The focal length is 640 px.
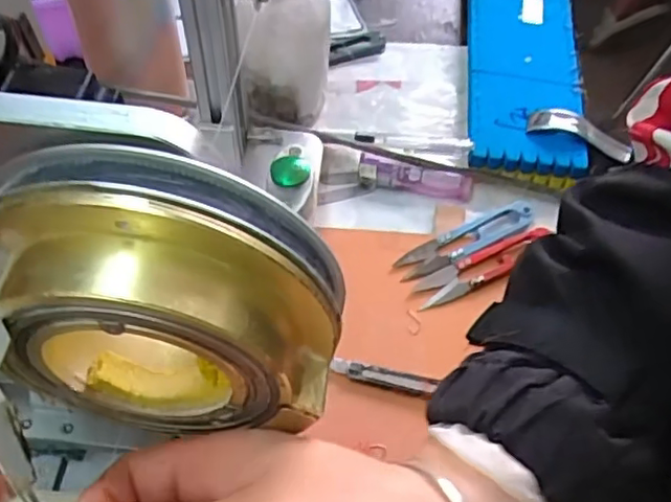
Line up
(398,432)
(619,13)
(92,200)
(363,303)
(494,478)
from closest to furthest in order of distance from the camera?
(92,200), (494,478), (398,432), (363,303), (619,13)

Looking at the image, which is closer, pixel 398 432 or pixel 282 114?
pixel 398 432

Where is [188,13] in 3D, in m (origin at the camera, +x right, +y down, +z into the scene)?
(-0.075, -0.121, 0.342)

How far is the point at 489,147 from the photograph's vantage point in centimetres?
44.1

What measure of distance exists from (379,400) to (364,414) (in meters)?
0.012

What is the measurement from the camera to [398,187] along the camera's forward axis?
0.444 metres

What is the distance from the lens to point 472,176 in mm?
446

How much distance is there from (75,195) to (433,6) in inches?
18.54

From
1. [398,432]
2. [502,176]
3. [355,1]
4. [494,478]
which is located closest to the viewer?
[494,478]

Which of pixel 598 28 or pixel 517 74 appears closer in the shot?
pixel 517 74

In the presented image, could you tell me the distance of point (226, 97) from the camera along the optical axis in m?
0.385

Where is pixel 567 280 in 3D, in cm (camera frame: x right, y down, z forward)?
(9.3, 1.2, 25.6)

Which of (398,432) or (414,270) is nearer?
(398,432)

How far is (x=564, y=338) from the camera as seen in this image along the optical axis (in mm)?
242

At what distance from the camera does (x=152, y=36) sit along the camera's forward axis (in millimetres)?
416

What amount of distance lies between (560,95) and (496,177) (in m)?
0.087

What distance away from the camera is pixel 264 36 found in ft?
1.330

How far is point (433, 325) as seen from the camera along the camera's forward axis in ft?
1.253

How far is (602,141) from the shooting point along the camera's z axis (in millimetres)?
445

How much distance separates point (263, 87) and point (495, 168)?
167 millimetres

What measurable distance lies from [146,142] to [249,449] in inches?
4.15

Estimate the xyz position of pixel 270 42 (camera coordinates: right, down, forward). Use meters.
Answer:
(-0.040, -0.128, 0.411)

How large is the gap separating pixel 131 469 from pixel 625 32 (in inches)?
61.33
